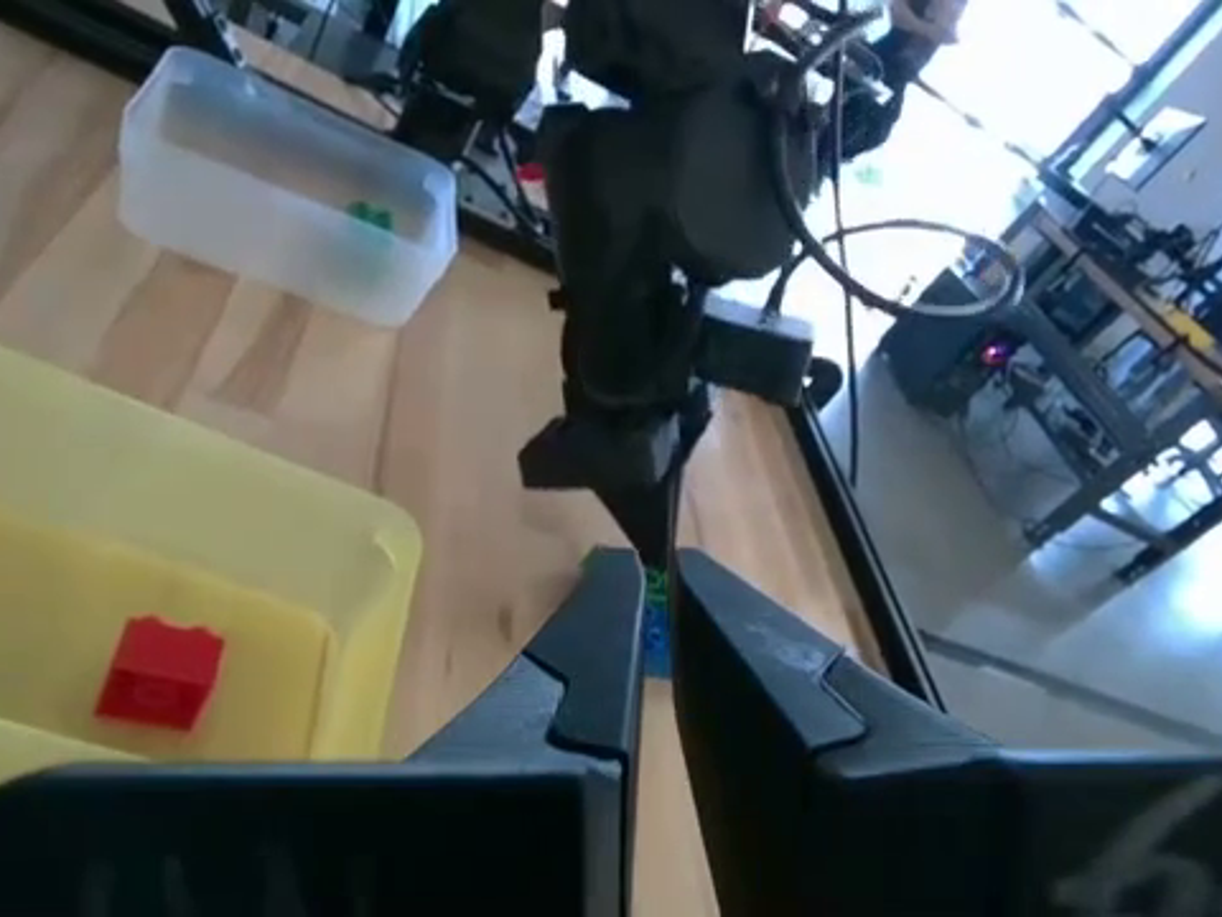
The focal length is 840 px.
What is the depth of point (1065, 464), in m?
3.382
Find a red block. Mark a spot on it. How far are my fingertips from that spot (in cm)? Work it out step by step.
Where the fingertips would meet: at (674, 597), depth: about 10.9 cm
Red block: at (166, 661), depth: about 27.2 cm
Ahead = object depth - fingertip depth = 27.2 - 10.9 = 16.3 cm
Right of the fingertips: about -15.0 cm
Down from the fingertips: about 4.9 cm
Straight-line distance = sqrt(ahead^2 + right^2 + down^2) = sqrt(16.3^2 + (-15.0)^2 + 4.9^2) = 22.7 cm
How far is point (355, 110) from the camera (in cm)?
70.5
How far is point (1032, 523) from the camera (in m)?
3.193
